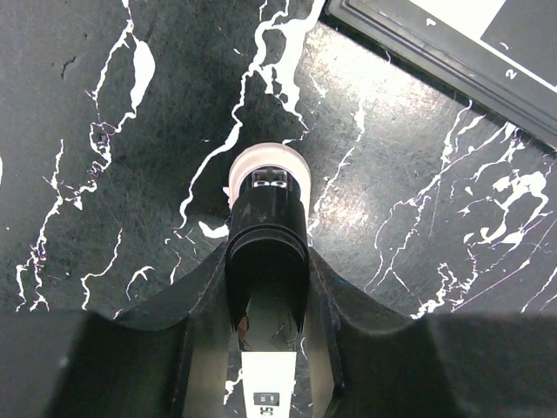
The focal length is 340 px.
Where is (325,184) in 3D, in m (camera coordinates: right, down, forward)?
(0.025, -0.013, 0.160)

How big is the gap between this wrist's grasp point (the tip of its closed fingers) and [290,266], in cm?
4.1

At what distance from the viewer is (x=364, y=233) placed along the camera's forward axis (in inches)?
6.79

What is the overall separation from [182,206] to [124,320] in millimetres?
103

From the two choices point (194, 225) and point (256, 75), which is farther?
point (194, 225)

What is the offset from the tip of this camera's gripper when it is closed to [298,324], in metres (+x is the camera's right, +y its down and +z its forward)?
(0.012, 0.024, -0.021)

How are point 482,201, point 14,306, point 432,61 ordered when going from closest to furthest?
point 432,61, point 482,201, point 14,306

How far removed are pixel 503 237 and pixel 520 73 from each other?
0.291 feet

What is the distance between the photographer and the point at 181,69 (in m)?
0.14

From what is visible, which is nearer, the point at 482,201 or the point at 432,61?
the point at 432,61

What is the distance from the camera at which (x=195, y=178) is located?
158 millimetres

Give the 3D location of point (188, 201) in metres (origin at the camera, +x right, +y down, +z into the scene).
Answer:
(-0.040, -0.005, 0.164)

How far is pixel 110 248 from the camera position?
17.5 cm

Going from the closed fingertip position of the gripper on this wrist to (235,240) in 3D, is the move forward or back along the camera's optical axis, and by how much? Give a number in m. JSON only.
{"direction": "back", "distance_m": 0.040}

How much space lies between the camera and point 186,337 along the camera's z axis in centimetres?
6.1

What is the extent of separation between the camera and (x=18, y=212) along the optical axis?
16.6 centimetres

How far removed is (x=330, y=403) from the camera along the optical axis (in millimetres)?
74

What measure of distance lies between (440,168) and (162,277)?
0.494ft

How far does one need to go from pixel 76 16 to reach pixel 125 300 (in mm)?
139

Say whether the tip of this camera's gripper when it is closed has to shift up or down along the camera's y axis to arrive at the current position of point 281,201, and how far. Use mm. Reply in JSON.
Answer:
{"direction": "up", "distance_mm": 22}

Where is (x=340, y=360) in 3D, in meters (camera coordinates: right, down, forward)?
(0.013, 0.027, 0.063)

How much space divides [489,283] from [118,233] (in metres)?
0.20

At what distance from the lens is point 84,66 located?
13.6cm

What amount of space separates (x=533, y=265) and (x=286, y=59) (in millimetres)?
169

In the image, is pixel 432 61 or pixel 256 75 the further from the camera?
pixel 256 75

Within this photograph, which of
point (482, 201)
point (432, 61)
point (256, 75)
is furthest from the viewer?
point (482, 201)

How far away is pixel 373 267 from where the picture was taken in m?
0.18
